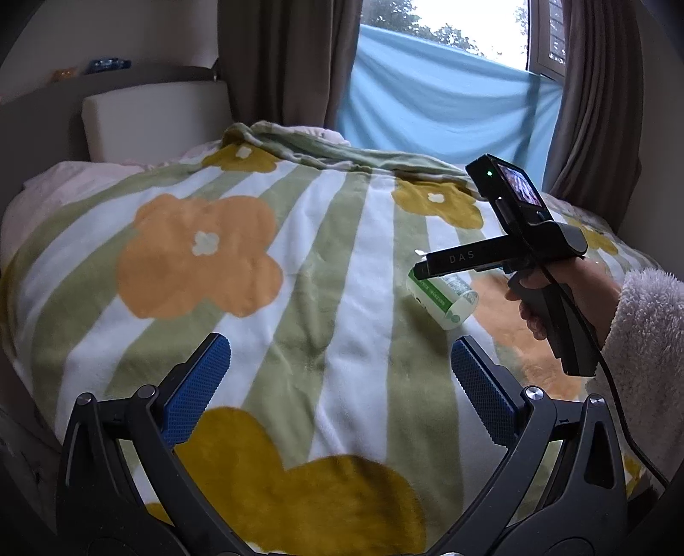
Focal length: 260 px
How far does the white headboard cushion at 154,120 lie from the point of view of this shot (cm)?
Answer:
About 54.0 centimeters.
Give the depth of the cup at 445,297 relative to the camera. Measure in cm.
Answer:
About 29.1 centimeters.
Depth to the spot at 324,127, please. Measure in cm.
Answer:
About 100.8 centimeters.
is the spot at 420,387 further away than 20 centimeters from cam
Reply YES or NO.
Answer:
YES.
